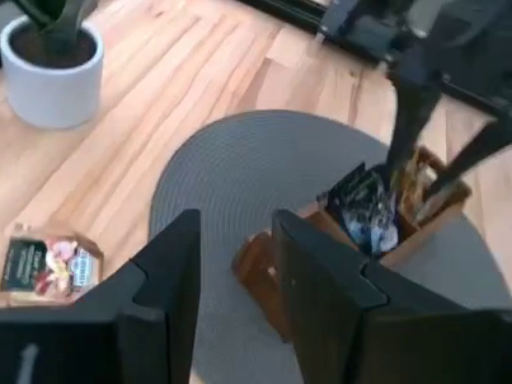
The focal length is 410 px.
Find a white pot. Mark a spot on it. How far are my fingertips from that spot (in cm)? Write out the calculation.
Where the fingertips would meet: pixel (238, 230), depth ~ 11.0 cm
White pot: pixel (53, 96), depth ~ 38.4 cm
Ahead = object depth - fingertip depth = 38.4 - 11.0 = 27.4 cm
Right of the fingertips ~ -14.7 cm
Down from the fingertips ~ -7.8 cm
Distance = sqrt(ahead**2 + right**2 + down**2) = sqrt(27.4**2 + (-14.7)**2 + (-7.8)**2) = 32.1 cm
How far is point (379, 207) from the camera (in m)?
0.364
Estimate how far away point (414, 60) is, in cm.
28.4
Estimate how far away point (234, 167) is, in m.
0.442
